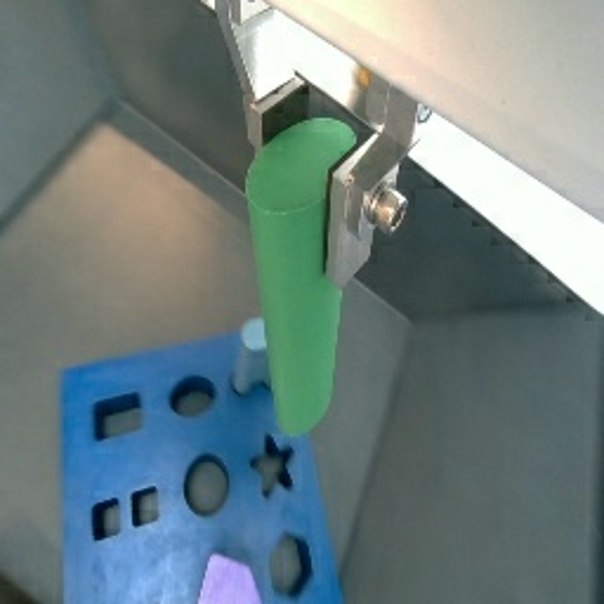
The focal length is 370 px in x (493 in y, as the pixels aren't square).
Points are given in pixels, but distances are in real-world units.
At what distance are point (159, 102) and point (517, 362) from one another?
1.696ft

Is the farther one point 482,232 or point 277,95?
point 482,232

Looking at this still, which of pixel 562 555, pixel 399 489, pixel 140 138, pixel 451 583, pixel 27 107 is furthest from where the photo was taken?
pixel 140 138

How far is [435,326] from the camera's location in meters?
0.50

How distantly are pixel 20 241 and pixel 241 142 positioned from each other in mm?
281

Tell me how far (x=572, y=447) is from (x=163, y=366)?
0.40 metres

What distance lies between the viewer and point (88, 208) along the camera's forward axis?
18.28 inches

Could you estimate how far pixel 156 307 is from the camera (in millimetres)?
445

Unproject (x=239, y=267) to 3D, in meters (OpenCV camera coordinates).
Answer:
(-0.073, -0.034, 0.487)

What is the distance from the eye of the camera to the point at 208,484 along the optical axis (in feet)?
1.28

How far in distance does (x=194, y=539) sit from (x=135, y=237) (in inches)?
11.17

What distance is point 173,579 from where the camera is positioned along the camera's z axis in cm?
32.0

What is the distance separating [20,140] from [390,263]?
47.4cm

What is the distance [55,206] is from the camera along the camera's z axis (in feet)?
1.49

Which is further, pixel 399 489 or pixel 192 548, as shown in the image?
pixel 399 489

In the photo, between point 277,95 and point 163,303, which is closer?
point 277,95

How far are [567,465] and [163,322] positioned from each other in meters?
0.43

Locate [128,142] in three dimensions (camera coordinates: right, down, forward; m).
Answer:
(-0.232, -0.166, 0.509)

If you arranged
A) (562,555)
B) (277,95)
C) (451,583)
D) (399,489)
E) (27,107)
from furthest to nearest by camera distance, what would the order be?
(27,107)
(399,489)
(451,583)
(562,555)
(277,95)

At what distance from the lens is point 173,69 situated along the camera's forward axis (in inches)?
18.47

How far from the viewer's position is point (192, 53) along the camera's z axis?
0.45 m

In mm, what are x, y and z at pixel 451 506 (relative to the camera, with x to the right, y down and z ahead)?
(158, 155, 369)

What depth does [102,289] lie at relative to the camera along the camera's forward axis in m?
0.44
